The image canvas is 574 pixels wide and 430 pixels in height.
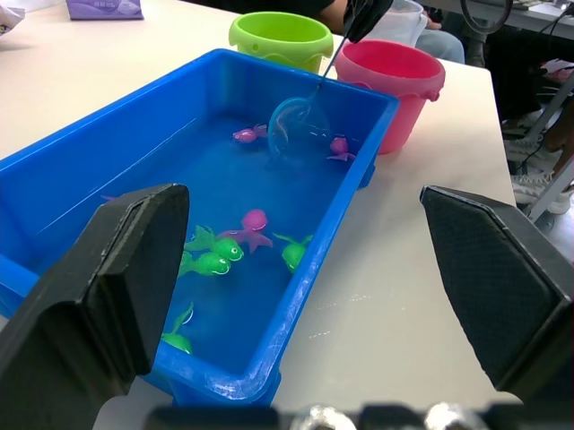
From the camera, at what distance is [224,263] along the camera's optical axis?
222 mm

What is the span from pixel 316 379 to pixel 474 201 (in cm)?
15.3

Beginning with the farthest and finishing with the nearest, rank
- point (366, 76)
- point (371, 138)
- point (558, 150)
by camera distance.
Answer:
point (558, 150)
point (366, 76)
point (371, 138)

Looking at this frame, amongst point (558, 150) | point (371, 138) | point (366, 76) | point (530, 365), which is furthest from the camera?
point (558, 150)

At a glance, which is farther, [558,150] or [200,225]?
[558,150]

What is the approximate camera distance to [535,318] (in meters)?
0.058

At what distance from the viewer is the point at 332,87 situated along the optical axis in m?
0.317

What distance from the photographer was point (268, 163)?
1.080ft

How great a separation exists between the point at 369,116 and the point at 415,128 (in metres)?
0.141

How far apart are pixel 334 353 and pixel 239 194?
0.475ft

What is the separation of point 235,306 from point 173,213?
5.47 inches

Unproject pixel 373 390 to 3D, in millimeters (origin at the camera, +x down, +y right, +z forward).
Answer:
(98, 50, 193)

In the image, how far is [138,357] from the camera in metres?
0.067

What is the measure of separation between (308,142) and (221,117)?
0.319ft

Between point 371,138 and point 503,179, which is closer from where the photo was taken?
point 371,138

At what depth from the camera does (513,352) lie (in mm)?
64

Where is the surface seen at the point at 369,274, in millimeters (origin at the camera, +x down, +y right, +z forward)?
(44, 61, 252)

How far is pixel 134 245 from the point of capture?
6.1 centimetres

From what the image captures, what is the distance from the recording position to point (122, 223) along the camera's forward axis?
6.5 centimetres

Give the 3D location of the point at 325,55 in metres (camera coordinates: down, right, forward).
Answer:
(-0.164, 0.043, 0.362)

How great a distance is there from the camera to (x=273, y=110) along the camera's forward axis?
0.352m

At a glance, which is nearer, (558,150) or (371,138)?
(371,138)

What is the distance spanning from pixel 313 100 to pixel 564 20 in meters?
0.984
